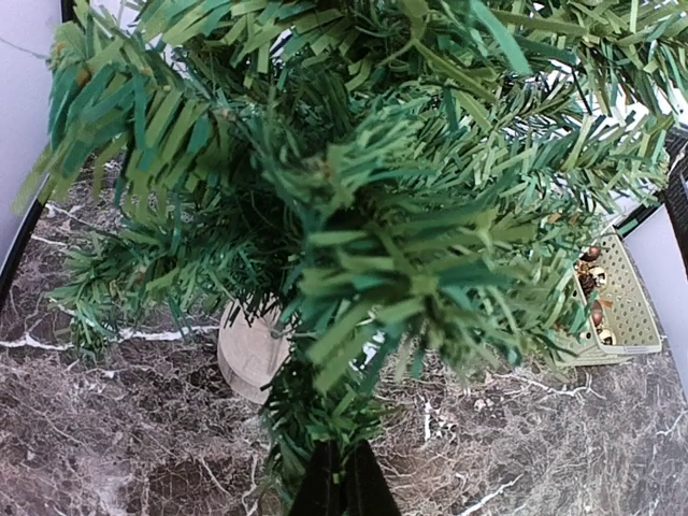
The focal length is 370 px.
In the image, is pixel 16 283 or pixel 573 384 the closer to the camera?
pixel 16 283

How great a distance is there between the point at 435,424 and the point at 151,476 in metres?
0.263

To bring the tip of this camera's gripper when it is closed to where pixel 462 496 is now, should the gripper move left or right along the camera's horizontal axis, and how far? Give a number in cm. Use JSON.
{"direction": "right", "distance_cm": 12.1}

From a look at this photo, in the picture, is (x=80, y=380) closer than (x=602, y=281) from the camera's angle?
Yes

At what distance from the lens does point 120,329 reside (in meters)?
0.286

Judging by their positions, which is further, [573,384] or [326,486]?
[573,384]

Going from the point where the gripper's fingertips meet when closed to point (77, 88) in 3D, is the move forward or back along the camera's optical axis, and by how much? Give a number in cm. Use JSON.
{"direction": "back", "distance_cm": 3.4}

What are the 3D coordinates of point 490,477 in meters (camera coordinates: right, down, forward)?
(0.160, 0.223, 0.309)

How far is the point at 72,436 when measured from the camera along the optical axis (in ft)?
0.726

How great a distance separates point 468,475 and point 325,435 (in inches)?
11.78

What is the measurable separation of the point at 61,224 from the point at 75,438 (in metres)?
0.220

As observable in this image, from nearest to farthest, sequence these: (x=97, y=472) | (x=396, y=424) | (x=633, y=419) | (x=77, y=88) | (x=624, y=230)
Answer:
(x=77, y=88)
(x=97, y=472)
(x=396, y=424)
(x=633, y=419)
(x=624, y=230)

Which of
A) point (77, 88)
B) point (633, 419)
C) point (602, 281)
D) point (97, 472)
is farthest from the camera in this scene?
point (602, 281)

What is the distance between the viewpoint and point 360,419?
99 mm

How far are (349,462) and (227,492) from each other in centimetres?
22.9

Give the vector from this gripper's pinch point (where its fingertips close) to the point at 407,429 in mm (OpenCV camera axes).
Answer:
(67, 106, 226)

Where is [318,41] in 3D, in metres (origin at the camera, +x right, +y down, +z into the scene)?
(-0.004, -0.056, 0.084)

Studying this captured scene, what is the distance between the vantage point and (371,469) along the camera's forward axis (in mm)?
75

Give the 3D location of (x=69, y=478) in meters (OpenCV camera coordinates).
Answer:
(-0.208, 0.172, 0.201)

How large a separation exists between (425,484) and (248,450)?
0.163 meters

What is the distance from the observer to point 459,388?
0.359 m

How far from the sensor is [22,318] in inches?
9.96

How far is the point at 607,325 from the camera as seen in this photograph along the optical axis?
0.501 m

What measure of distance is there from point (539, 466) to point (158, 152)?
45.3 cm

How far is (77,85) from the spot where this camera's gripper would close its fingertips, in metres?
0.112

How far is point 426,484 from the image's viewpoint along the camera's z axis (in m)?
0.291

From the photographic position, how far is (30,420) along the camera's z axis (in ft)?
0.696
